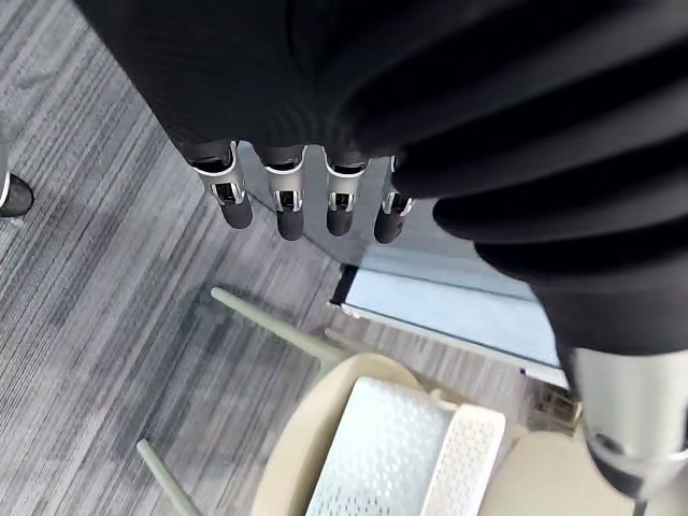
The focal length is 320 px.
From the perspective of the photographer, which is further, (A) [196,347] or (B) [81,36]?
(A) [196,347]

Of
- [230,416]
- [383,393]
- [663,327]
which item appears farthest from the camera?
[230,416]

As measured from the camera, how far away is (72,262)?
1.857ft

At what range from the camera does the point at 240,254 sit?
791mm

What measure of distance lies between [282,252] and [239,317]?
203mm

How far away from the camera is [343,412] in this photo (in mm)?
481

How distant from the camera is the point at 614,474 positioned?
114mm

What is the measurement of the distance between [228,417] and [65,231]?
1.881 feet

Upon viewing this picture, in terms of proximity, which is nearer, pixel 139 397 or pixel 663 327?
pixel 663 327

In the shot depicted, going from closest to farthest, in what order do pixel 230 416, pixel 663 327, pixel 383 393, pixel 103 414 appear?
1. pixel 663 327
2. pixel 383 393
3. pixel 103 414
4. pixel 230 416

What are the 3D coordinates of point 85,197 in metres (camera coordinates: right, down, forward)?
(-0.461, -0.127, 0.561)

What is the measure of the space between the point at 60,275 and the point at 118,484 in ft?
1.521

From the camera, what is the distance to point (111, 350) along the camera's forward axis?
2.079ft

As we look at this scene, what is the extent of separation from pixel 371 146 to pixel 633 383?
90mm

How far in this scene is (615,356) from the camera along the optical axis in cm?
7.9

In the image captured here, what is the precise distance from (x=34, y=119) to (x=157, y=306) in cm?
37.1

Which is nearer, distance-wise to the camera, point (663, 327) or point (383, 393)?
point (663, 327)

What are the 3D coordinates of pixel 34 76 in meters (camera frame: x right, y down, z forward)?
(-0.486, -0.298, 0.486)

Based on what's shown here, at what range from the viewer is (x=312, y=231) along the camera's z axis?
904mm

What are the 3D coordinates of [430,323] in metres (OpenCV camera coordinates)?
(0.204, 0.137, 0.840)

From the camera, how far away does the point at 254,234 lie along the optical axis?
0.808 metres

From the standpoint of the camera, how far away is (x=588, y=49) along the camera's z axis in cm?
3.9
